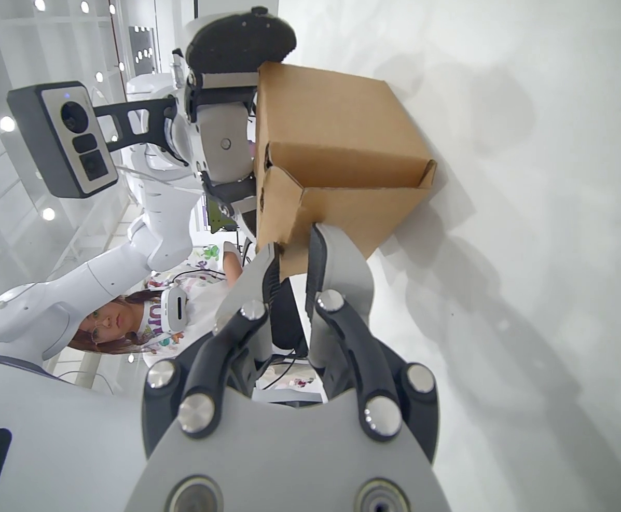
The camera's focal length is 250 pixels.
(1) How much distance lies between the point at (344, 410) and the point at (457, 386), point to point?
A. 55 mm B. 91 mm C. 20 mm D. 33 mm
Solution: B.
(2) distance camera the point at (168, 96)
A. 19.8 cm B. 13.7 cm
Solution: A.
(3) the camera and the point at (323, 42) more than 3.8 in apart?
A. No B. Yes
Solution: B.
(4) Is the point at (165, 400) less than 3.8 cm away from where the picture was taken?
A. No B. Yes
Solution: A.
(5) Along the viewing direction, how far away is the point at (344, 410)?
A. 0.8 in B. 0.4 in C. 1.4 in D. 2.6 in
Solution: D.
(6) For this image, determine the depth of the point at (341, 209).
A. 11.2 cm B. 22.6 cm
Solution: A.
